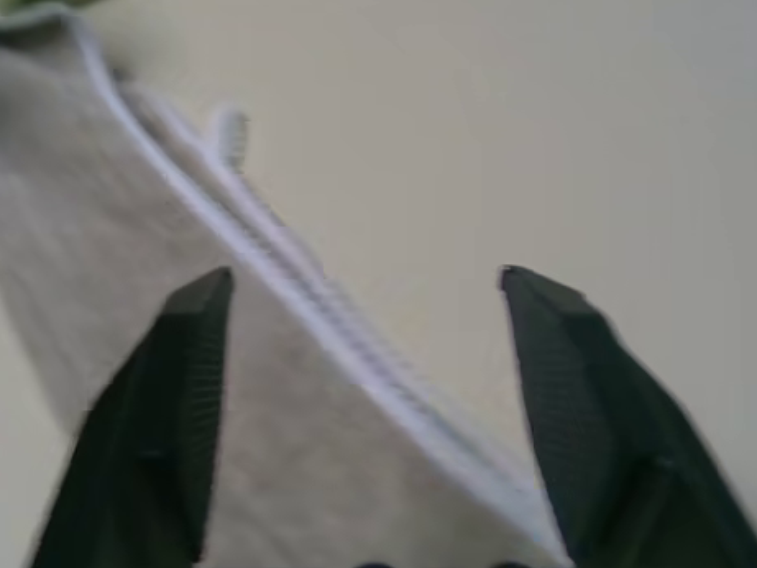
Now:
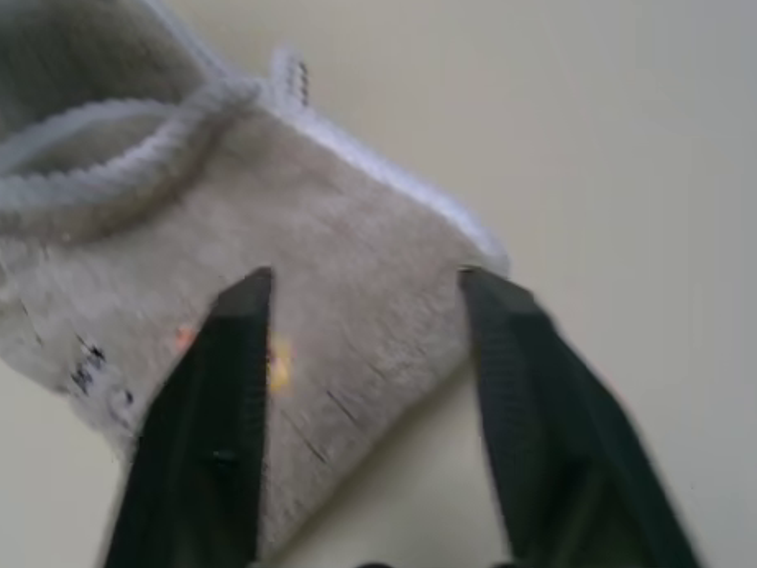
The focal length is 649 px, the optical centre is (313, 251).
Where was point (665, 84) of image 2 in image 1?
[633, 284]
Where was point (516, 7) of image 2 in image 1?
[490, 196]
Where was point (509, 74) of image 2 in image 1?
[477, 269]
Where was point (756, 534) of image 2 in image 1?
out of view
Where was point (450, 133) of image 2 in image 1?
[414, 330]
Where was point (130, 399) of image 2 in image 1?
out of view
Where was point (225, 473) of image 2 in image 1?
on the gripper
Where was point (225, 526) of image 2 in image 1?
on the gripper
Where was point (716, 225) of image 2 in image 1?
hidden
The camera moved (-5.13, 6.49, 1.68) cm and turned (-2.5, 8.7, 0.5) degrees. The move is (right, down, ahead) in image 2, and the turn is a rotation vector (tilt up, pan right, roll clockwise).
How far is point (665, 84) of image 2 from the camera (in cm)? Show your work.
In image 1: (633, 284)
Lens distortion: small
Corrected for the turn = (633, 284) rotated by (2.5, -8.7, -0.5) degrees = (518, 252)
Parallax in y = 252 - 84 = 168 px
Pixels from centre = 252 - 251 = 1 px
Depth = (focal length · move down - pixels from centre · move ahead) / parallax = (649 · 6.49 - 1 · 1.68) / 168 = (4212.01 - 1.68) / 168 = 4210.33 / 168 = 25.1 cm
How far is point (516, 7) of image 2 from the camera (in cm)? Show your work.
In image 1: (490, 196)
Lens distortion: small
Corrected for the turn = (490, 196) rotated by (2.5, -8.7, -0.5) degrees = (388, 168)
Parallax in y = 168 - 7 = 161 px
Pixels from centre = 168 - 251 = -83 px
Depth = (focal length · move down - pixels from centre · move ahead) / parallax = (649 · 6.49 - (-83) · 1.68) / 161 = (4212.01 - (-139.44)) / 161 = 4351.45 / 161 = 27.0 cm
